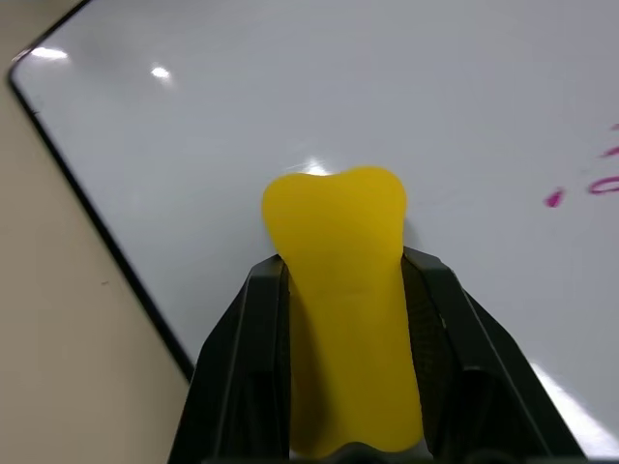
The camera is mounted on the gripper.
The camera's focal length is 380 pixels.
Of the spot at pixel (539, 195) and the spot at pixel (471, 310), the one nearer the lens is the spot at pixel (471, 310).
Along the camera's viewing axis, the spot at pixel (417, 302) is eight centimetres out.
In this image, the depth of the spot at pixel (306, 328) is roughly nine centimetres.
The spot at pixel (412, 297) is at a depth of nine centimetres.
